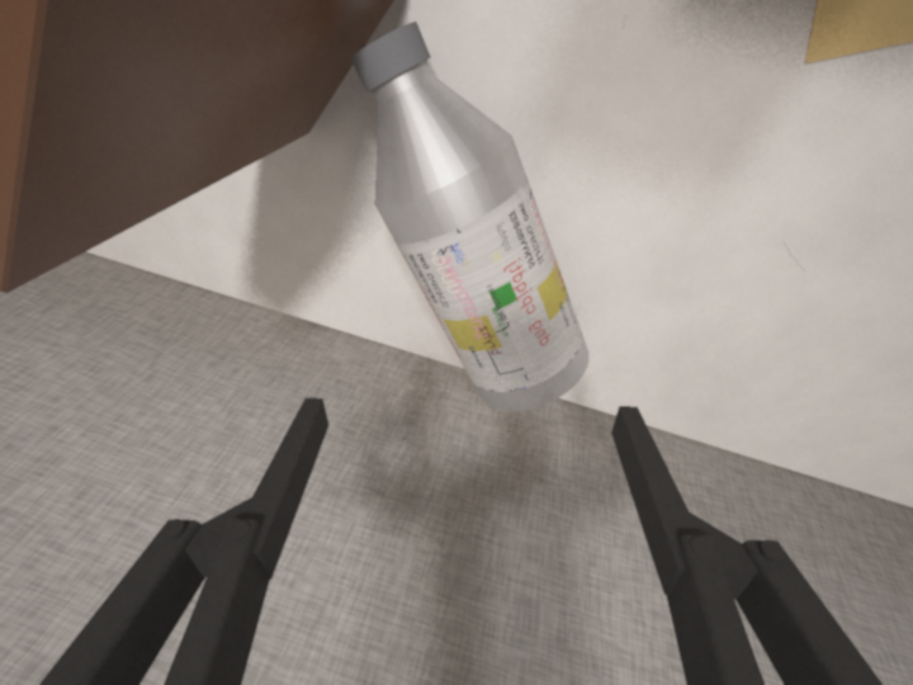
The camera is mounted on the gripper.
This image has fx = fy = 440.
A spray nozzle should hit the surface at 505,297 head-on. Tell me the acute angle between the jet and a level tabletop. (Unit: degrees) 64°
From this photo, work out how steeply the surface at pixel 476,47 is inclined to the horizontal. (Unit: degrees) 0°
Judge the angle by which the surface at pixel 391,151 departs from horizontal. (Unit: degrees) 38°
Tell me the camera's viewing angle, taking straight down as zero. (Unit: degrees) 41°
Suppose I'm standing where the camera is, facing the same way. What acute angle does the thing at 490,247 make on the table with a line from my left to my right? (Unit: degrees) 65°
